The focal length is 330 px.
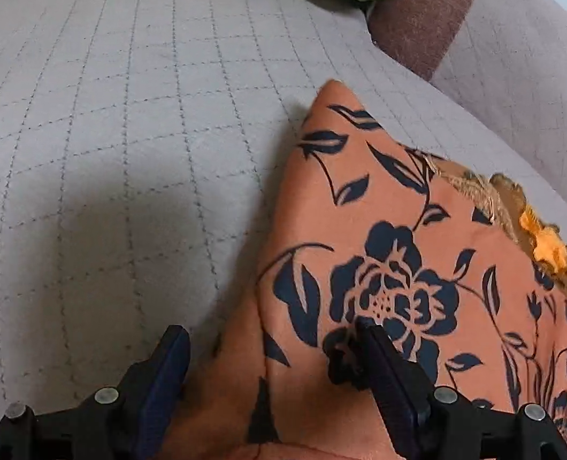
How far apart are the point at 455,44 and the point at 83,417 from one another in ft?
1.460

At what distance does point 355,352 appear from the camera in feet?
0.394

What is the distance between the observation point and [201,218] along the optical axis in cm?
14.8

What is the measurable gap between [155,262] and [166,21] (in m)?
0.217

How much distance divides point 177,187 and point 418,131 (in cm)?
20.5

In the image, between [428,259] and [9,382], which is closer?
[9,382]

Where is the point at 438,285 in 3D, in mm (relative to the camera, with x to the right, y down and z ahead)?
(78, 27, 149)

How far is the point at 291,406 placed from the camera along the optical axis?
0.103 m

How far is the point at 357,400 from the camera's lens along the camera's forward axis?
0.360ft

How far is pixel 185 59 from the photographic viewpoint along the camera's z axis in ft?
0.669

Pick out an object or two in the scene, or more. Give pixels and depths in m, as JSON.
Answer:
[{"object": "orange flowered cloth", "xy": [408, 285], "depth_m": 0.144}, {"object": "quilted pink bed", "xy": [60, 146], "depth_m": 0.143}]

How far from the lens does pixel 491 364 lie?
136 millimetres

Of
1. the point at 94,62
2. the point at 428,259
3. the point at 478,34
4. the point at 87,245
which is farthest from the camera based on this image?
the point at 478,34

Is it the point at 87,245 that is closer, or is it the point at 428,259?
the point at 87,245

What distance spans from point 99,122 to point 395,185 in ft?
0.549

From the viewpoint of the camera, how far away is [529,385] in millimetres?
139

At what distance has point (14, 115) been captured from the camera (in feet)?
0.468

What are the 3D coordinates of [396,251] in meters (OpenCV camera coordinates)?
(0.054, 0.010, 0.150)
